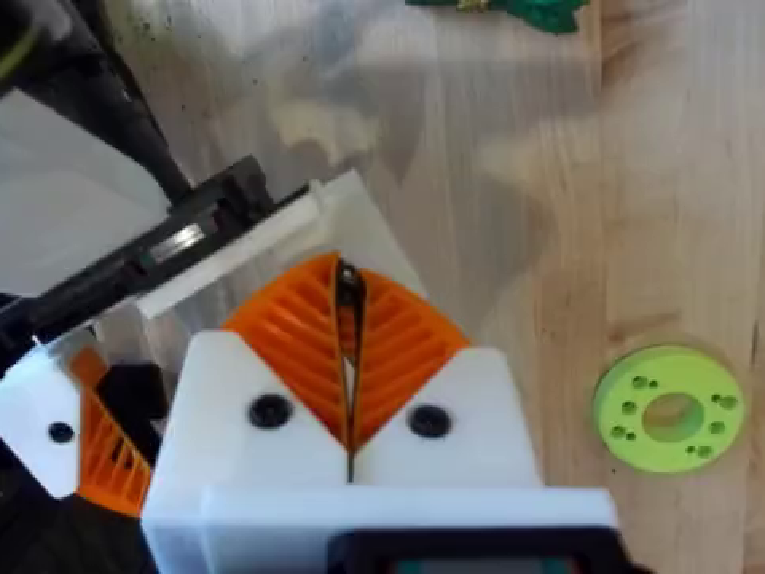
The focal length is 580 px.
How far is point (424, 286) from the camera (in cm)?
39.0
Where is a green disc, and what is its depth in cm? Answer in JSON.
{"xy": [670, 407], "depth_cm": 39.1}
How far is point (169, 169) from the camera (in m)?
0.202
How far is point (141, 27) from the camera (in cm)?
35.9
